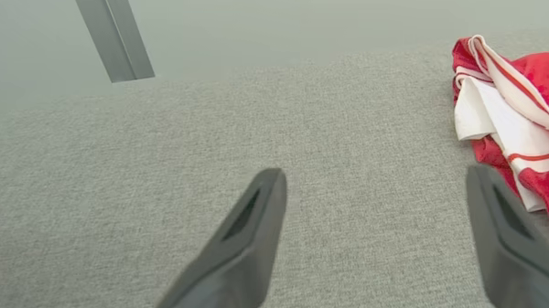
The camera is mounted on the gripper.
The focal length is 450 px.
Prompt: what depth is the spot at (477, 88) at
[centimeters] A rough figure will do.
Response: ~27cm

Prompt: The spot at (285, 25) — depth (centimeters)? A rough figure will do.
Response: ~73cm

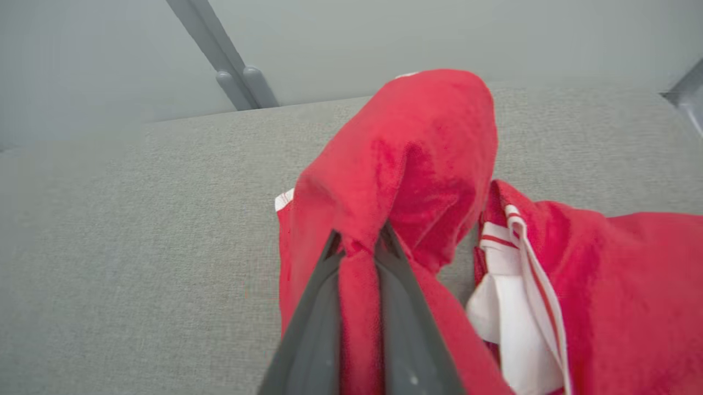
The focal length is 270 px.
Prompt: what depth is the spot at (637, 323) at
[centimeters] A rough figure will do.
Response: ~14cm

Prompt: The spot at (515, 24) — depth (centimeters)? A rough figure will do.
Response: ~46cm

